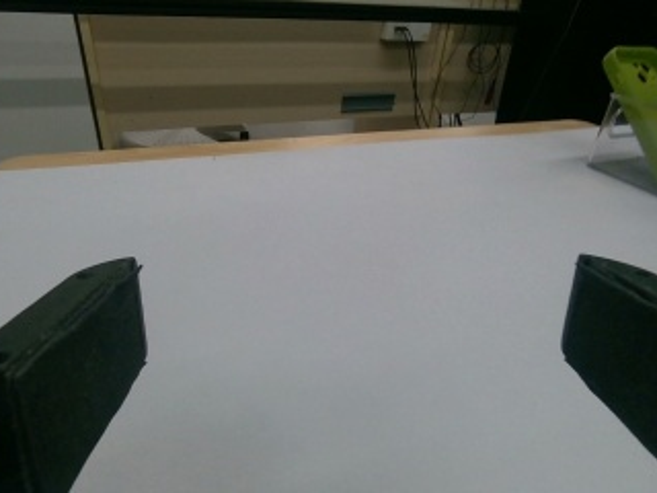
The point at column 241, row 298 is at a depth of 24.4 cm.
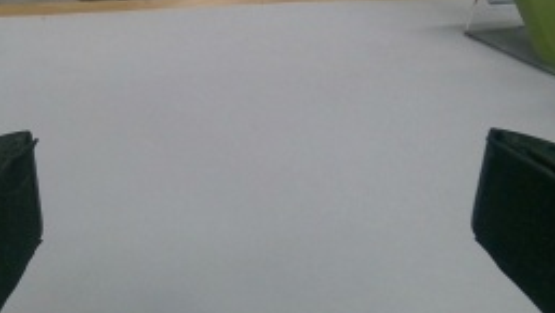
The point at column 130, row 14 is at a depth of 39.5 cm.
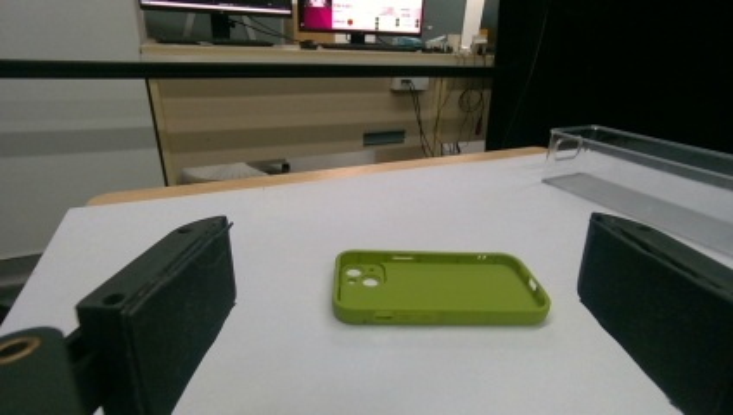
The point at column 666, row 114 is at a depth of 110.7 cm.
